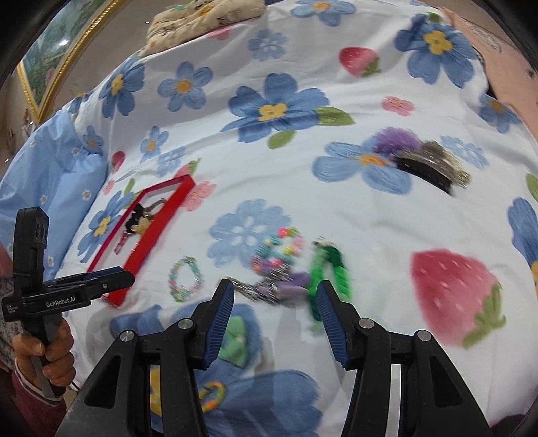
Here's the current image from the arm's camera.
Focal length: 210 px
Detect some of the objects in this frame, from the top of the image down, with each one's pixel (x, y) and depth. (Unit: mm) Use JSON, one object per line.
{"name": "purple fluffy pompom", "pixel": [390, 141], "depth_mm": 254}
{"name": "red box", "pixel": [185, 184], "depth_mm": 378}
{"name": "colorful beaded bracelet", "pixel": [266, 259], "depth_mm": 222}
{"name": "silver chain", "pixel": [281, 273], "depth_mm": 199}
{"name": "colorful beaded bracelet", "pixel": [180, 294], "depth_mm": 224}

